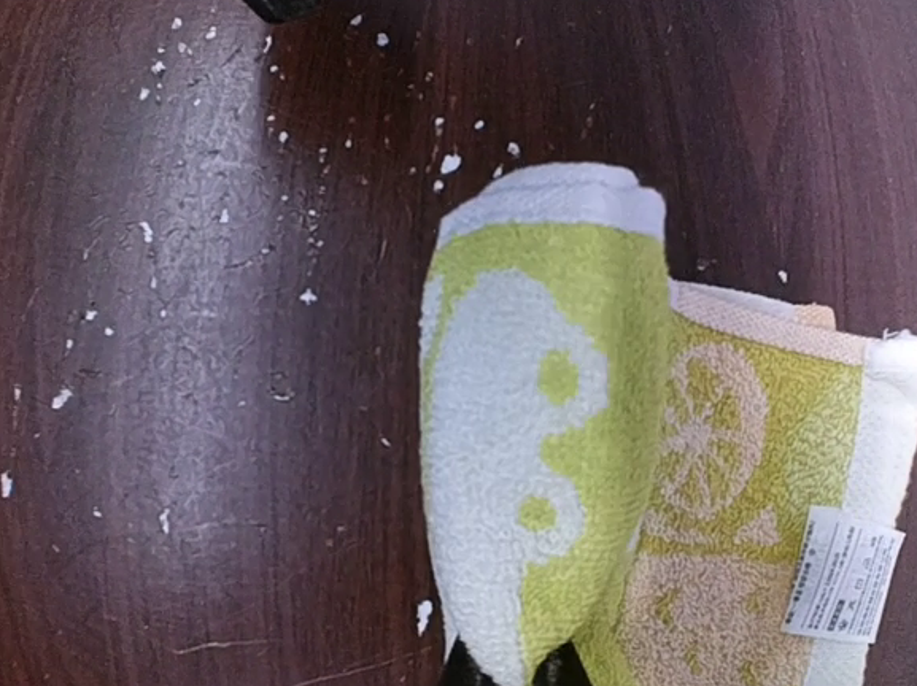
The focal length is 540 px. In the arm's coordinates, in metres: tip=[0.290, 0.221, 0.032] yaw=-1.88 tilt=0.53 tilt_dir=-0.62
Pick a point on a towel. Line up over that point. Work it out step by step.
Towel: at (638, 435)
Where the gripper would land: (515, 642)
Error right in the picture ≈ 0.015 m
Error up in the picture ≈ 0.041 m
Picture right, in the arm's axes = (cos(yaw), sin(yaw)) = (cos(-1.88), sin(-1.88)) = (-0.304, -0.953)
Picture up, in the arm's axes = (-sin(yaw), cos(yaw)) = (0.953, -0.304)
Move = error right · picture right + error up · picture up = 0.015 · (-0.304, -0.953) + 0.041 · (0.953, -0.304) = (0.035, -0.027) m
Target = tip + move = (0.290, 0.221) + (0.035, -0.027) = (0.325, 0.194) m
Distance to move = √(0.035² + (-0.027)²) = 0.044 m
Already lined up (within 0.02 m)? 0.044 ≥ 0.02, so no
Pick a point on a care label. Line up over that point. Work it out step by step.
Care label: at (846, 559)
Where the gripper would land: (515, 642)
Error right in the picture ≈ 0.086 m
Error up in the picture ≈ 0.002 m
Picture right, in the arm's axes = (cos(yaw), sin(yaw)) = (cos(-1.88), sin(-1.88)) = (-0.304, -0.953)
Picture up, in the arm's axes = (-sin(yaw), cos(yaw)) = (0.953, -0.304)
Move = error right · picture right + error up · picture up = 0.086 · (-0.304, -0.953) + 0.002 · (0.953, -0.304) = (-0.024, -0.083) m
Target = tip + move = (0.290, 0.221) + (-0.024, -0.083) = (0.266, 0.138) m
Distance to move = √((-0.024)² + (-0.083)²) = 0.086 m
Already lined up (within 0.02 m)? 0.086 ≥ 0.02, so no
